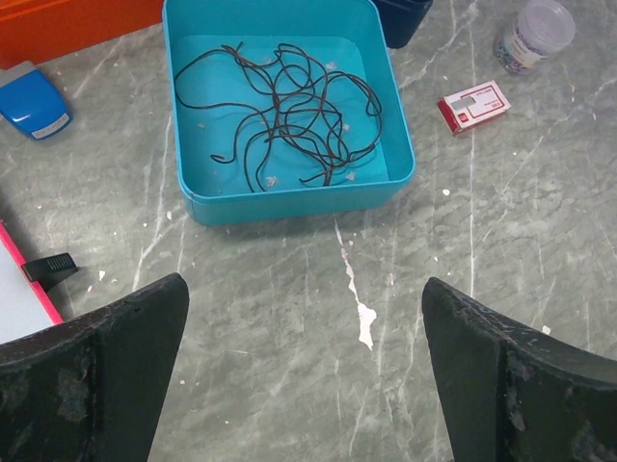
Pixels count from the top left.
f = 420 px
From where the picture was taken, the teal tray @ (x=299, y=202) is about 329 mm away.
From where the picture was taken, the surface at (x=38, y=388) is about 72 mm away.
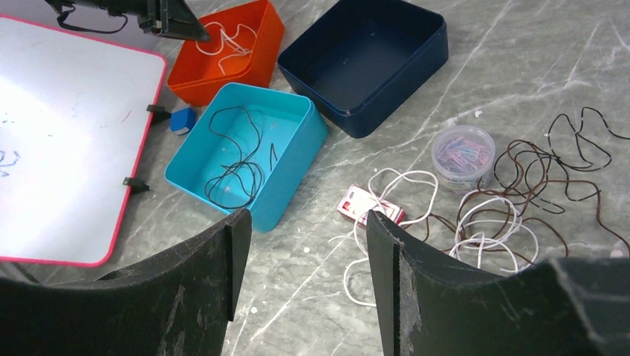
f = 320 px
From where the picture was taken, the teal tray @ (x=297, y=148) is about 415 mm away.
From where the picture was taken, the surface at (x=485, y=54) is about 425 mm away.
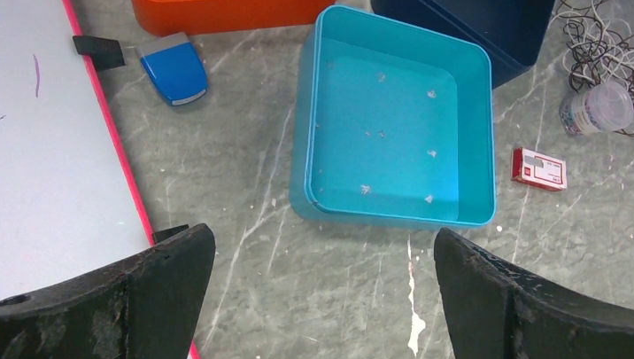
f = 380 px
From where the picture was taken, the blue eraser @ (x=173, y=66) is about 318 mm away.
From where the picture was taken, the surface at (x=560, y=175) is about 436 mm away.
